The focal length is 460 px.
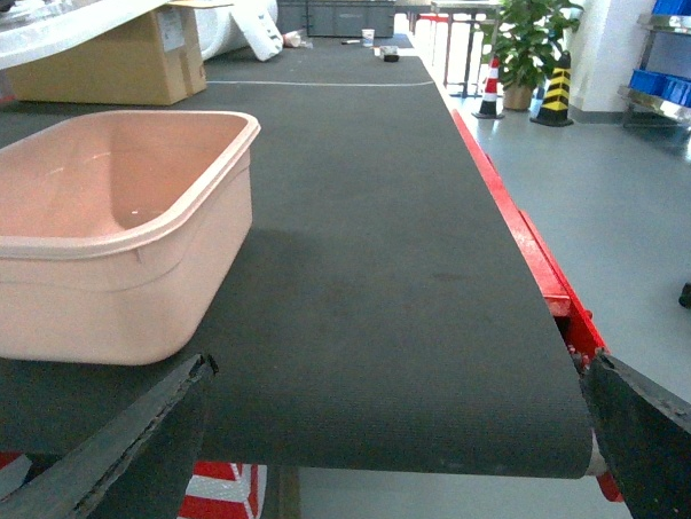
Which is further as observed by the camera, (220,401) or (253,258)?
(253,258)

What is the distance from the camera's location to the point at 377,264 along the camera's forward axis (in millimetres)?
559

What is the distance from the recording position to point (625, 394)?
0.083 meters

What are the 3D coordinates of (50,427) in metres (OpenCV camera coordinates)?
(-0.242, 0.139, 0.380)

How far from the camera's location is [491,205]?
70.6cm

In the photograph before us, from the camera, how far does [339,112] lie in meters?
1.210

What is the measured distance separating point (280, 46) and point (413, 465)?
2147mm

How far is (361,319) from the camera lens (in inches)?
18.37

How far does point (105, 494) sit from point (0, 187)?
19.64 inches

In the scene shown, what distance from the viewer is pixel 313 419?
1.245 feet

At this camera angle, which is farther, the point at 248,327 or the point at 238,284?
the point at 238,284

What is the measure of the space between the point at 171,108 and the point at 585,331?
3.854ft

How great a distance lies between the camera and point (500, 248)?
0.588 meters

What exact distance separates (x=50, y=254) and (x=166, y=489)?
10.87 inches

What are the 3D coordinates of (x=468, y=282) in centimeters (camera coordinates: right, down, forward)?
(14.0, 2.6, 52.2)

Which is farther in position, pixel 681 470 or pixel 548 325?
pixel 548 325

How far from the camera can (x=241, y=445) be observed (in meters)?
0.381
